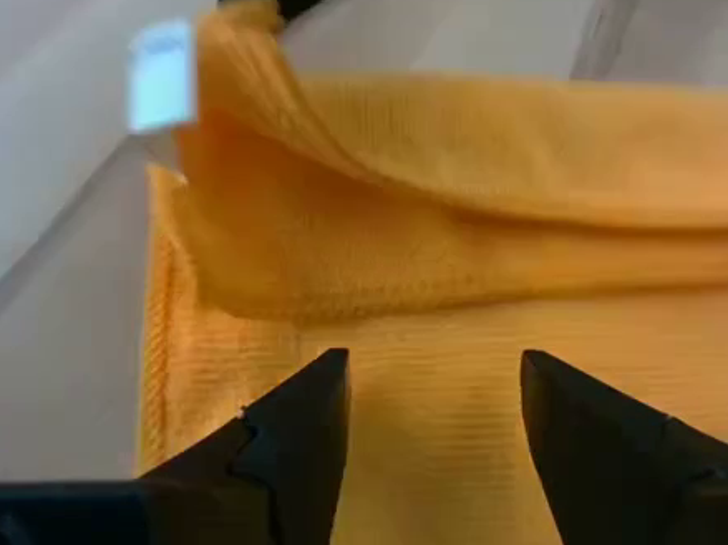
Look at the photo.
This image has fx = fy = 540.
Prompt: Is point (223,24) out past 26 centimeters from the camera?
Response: nope

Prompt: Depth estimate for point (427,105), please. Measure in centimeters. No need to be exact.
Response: Its depth is about 13 centimeters.

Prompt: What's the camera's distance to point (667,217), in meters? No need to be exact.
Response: 0.13 meters.

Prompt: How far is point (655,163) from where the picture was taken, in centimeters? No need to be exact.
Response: Maybe 14 centimeters.

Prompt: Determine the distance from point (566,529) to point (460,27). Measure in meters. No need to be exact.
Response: The distance is about 0.15 meters.

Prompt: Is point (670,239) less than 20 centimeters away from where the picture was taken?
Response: yep

